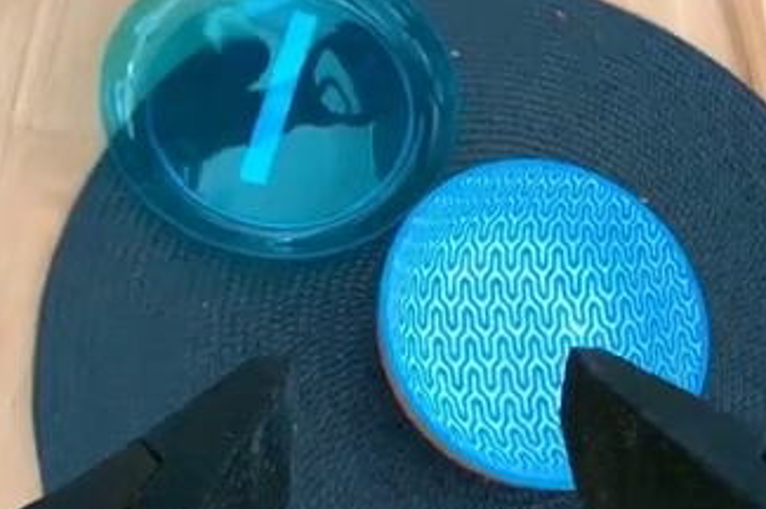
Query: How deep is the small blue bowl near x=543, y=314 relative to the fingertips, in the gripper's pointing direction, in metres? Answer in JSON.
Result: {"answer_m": 0.147}
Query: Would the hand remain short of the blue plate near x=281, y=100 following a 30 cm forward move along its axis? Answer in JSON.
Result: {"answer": false}
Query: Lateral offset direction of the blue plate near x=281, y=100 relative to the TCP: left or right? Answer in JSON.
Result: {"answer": "left"}
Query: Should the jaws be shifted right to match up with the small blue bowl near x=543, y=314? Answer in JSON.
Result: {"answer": true}
